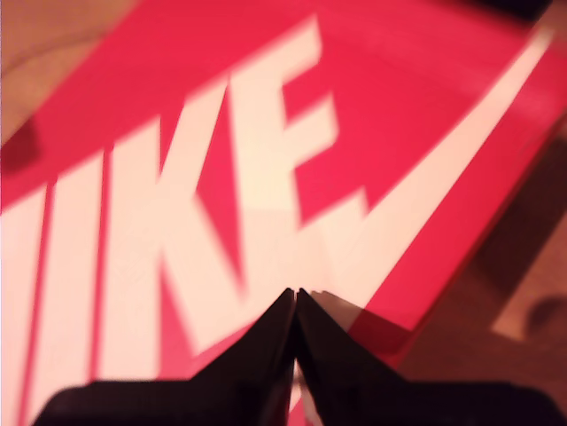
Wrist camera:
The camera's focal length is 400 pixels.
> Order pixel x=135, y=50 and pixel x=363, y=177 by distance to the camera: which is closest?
pixel x=363, y=177
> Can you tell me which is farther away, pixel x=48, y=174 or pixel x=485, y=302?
pixel x=485, y=302
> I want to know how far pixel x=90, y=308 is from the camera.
roughly 166 millimeters
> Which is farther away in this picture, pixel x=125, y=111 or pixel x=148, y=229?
pixel x=125, y=111
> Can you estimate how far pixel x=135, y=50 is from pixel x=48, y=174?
roughly 77 millimeters
